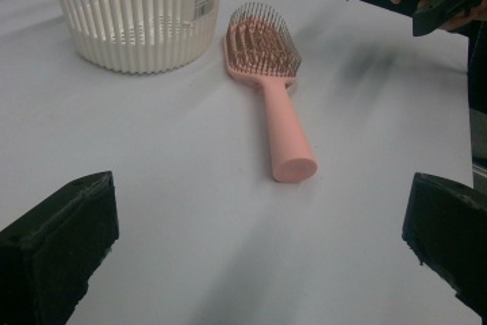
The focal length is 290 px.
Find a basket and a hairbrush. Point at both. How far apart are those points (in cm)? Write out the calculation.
Basket: pixel (140, 34), depth ≈ 23.8 cm
Hairbrush: pixel (272, 95), depth ≈ 24.9 cm
Gap in the image plane ≈ 11.9 cm
Depth gap = 24.9 − 23.8 = 1.1 cm
Total distance = √(gap in the image plane² + depth gap²) = √(11.9² + 1.1²) = 12.0 cm
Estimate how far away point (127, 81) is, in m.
0.267
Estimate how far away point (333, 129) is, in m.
0.269
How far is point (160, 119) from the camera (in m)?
0.243
